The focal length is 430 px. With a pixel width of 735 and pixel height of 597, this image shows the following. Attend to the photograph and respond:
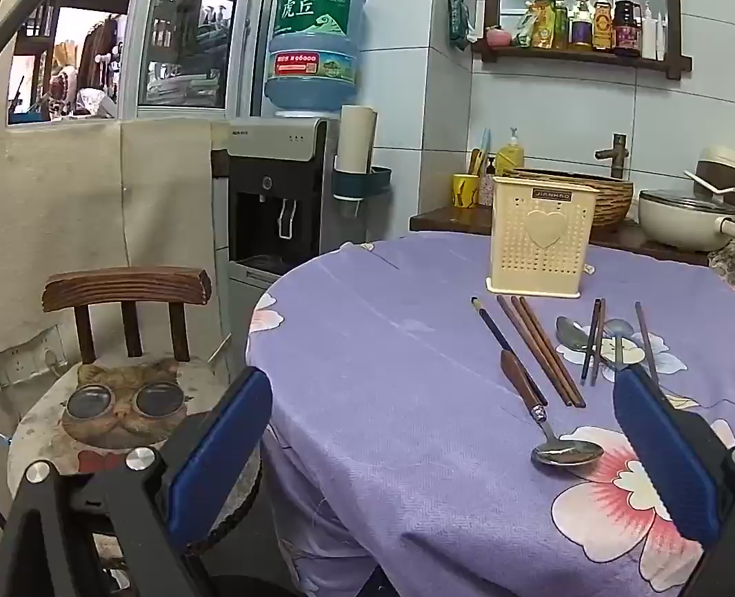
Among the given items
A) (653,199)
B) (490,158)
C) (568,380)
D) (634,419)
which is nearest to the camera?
(634,419)

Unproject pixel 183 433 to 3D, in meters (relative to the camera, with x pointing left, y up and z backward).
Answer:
(0.043, -0.032, -0.088)

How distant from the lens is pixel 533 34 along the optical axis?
111.1 cm

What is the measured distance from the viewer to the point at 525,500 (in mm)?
218

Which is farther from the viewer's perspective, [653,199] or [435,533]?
[653,199]

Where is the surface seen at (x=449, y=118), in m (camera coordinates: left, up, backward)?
(-0.250, 0.566, -1.235)

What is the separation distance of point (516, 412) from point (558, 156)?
1.25 metres

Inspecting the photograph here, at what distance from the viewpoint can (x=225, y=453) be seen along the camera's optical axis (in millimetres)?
93

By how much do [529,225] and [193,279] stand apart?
45.3 cm

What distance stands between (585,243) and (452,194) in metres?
0.88

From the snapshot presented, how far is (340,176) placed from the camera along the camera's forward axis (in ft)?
3.32

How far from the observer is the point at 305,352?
39.8cm

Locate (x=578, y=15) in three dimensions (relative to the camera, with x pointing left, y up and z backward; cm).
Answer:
(-65.5, 91.3, -102.0)

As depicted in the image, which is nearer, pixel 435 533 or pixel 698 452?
pixel 698 452

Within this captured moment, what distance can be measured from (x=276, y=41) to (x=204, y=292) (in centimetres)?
79.4

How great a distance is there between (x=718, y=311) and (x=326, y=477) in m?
0.53

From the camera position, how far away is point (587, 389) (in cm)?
32.5

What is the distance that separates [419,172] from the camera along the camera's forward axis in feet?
3.74

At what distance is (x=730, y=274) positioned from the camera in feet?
2.42

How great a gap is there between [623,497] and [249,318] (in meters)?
1.14

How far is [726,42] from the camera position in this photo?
828 millimetres

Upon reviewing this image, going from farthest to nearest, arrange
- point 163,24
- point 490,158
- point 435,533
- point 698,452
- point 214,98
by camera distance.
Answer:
point 490,158 > point 214,98 > point 163,24 > point 435,533 > point 698,452

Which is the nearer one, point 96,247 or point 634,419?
point 634,419
